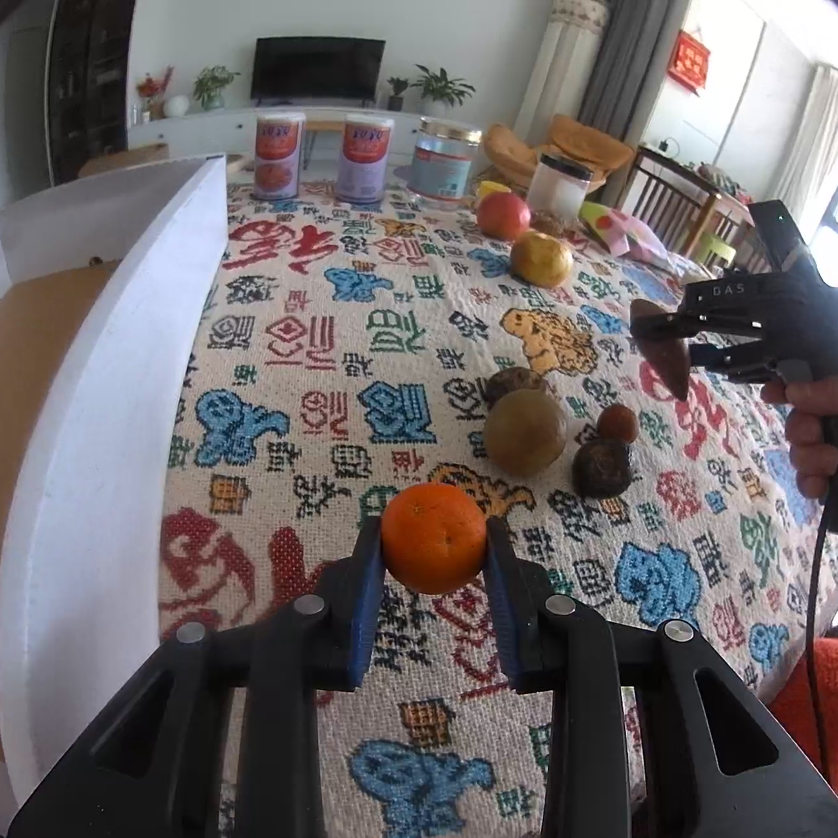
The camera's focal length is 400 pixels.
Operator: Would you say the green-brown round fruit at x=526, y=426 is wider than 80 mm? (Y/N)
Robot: N
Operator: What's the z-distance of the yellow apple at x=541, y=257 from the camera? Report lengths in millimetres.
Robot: 374 mm
